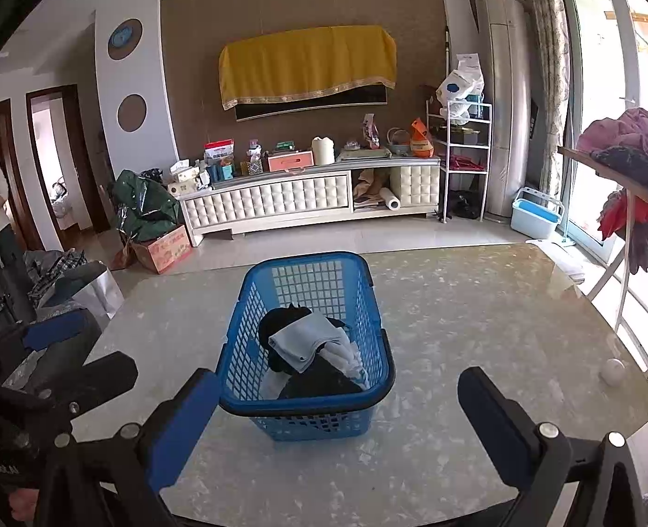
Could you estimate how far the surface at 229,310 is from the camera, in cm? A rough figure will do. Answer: About 53cm
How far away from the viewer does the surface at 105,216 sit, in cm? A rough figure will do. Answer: About 266cm
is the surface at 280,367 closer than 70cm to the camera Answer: Yes
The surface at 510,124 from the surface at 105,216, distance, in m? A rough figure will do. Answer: About 4.04m
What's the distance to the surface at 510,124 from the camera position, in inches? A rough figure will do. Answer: About 55in
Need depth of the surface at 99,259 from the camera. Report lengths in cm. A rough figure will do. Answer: About 204cm
